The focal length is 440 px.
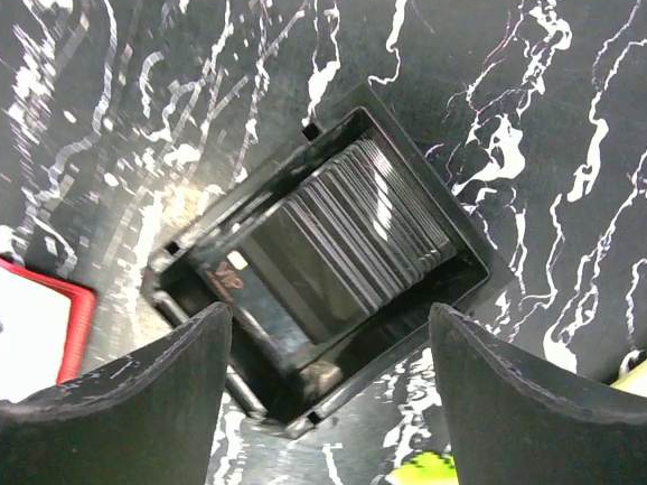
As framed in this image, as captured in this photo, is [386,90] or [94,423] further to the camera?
[386,90]

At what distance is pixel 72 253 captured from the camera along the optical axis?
30.9cm

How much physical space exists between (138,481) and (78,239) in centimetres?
27.1

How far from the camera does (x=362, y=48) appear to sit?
27.7cm

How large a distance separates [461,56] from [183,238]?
0.200 m

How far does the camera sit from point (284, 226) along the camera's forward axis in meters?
0.287

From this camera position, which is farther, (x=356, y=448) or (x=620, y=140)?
(x=356, y=448)

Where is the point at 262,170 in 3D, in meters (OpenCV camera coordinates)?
(-0.029, -0.034, 0.212)

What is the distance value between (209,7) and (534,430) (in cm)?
29.9

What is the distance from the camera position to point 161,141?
295mm

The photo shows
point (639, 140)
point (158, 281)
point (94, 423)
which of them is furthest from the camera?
point (639, 140)

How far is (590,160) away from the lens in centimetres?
27.2

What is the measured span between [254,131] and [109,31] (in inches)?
4.50

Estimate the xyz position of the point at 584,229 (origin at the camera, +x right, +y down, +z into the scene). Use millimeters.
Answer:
(169, -9, 276)

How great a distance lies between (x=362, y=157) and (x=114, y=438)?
8.79 inches

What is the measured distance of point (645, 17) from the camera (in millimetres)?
260

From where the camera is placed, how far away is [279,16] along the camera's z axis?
28.0 centimetres

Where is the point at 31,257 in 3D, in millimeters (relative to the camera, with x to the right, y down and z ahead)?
(-206, 10, 313)

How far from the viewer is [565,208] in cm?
27.6

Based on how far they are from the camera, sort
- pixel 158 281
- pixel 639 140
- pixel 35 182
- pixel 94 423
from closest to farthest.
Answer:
pixel 94 423 → pixel 158 281 → pixel 639 140 → pixel 35 182

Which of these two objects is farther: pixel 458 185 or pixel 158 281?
pixel 458 185

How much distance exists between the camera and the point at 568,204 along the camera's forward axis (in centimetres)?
27.6

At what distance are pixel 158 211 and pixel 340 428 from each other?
0.646 feet
